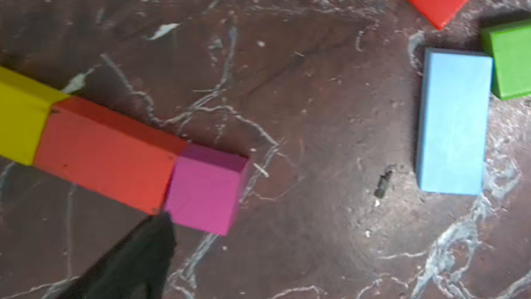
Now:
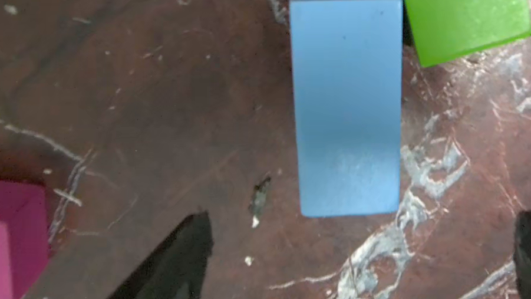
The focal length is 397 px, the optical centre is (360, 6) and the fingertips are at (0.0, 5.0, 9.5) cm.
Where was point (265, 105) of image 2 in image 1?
[395, 120]
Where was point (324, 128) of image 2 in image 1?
[441, 132]
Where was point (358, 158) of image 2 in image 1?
[459, 155]
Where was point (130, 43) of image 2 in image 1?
[324, 71]
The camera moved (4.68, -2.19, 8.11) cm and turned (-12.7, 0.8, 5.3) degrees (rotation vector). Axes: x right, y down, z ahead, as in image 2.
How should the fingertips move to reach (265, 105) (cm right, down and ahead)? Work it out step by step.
Same point in image 1: (395, 120)
Lens distortion: small
Without the rotation = (395, 120) rotated by (12.7, -0.8, -5.3) degrees = (394, 26)
Parallax in x = 394 - 265 = 129 px
Pixels from centre = 394 - 360 = 34 px
Depth = (focal length * move right - pixels from centre * move ahead) / parallax = (397 * 4.68 - 34 * 8.11) / 129 = (1857.96 - 275.74) / 129 = 1582.22 / 129 = 12.3 cm
Right of the camera = (x - centre x) * depth / focal length = (265 - 360) * 12.3 / 397 = -2.9 cm
Down from the camera = (y - centre y) * depth / focal length = (105 - 6) * 12.3 / 397 = 3.1 cm
From the fingertips = (right, down, depth) - fingertips = (-2.9, 3.1, 12.3) - (0.0, 5.0, 9.5) = (-2.9, -1.9, 2.8) cm
Would closing now pinch that exact spot? no
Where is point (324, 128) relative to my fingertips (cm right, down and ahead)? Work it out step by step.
Same point in image 1: (441, 132)
Lens distortion: small
Without the rotation = (441, 132) rotated by (12.7, -0.8, -5.3) degrees = (439, 33)
Parallax in x = 439 - 324 = 115 px
Pixels from centre = 439 - 360 = 79 px
Depth = (focal length * move right - pixels from centre * move ahead) / parallax = (397 * 4.68 - 79 * 8.11) / 115 = (1857.96 - 640.69) / 115 = 1217.27 / 115 = 10.6 cm
Right of the camera: about -1.0 cm
Down from the camera: about 3.0 cm
From the fingertips = (right, down, depth) - fingertips = (-1.0, 3.0, 10.6) - (0.0, 5.0, 9.5) = (-1.0, -2.0, 1.1) cm
Would closing now pinch that exact spot? no
